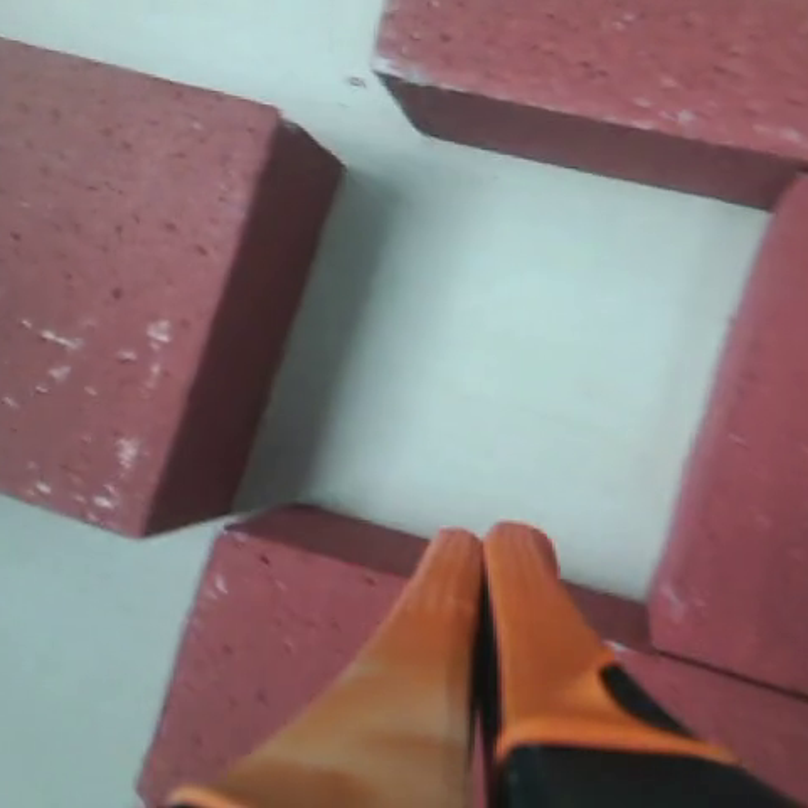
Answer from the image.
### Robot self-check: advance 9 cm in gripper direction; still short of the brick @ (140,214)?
Yes.

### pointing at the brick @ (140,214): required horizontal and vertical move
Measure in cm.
You'd go 9.1 cm to the left and 3.3 cm up.

